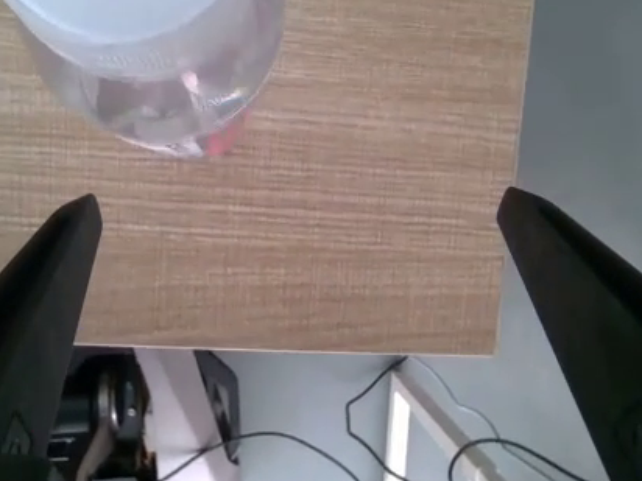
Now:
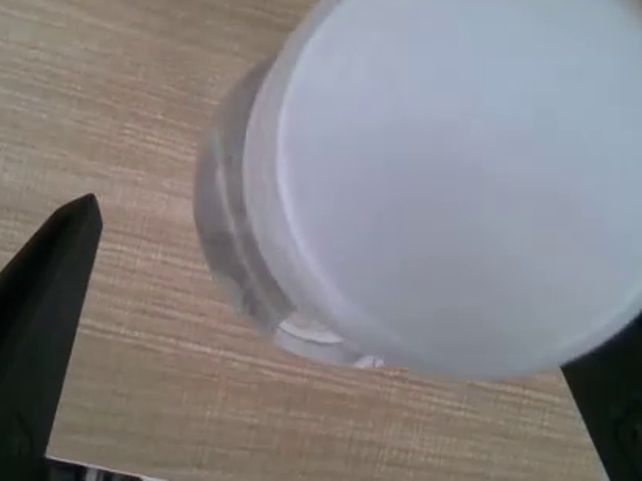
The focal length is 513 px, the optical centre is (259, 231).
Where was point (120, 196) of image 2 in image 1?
[40, 102]
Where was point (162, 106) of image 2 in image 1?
hidden
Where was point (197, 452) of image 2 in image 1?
[154, 316]
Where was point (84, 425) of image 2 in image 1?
hidden
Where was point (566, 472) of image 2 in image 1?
[476, 283]
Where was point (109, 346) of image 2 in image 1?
hidden
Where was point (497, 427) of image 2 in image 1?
[411, 254]
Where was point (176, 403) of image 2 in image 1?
[128, 279]
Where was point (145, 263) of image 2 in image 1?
[75, 160]
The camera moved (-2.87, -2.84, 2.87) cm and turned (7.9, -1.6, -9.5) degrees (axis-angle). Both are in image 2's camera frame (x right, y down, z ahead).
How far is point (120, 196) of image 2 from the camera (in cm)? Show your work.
In image 1: (40, 102)
Lens distortion: small
Without the rotation = (40, 102) rotated by (-7.9, 1.6, 9.5) degrees = (80, 144)
Shift in y = 144 - 196 = -52 px
Pixels from centre = 144 - 231 = -87 px
Depth = (focal length * move down - pixels from centre * move ahead) / shift = (513 * (-2.84) - (-87) * 2.87) / (-52) = (-1456.92 - (-249.69)) / (-52) = -1207.23 / (-52) = 23.2 cm
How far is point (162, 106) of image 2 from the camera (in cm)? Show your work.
In image 1: hidden, so can't triangulate
Depth by eye: about 23.1 cm
